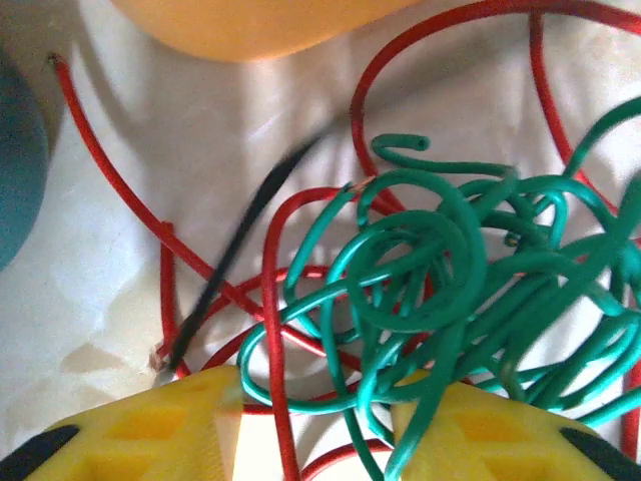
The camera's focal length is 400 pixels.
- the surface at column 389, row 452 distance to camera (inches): 3.9
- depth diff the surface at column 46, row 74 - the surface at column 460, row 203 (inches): 1.4
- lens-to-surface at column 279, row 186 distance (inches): 4.2
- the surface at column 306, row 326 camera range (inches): 3.8
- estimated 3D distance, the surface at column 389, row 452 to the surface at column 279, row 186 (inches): 2.9
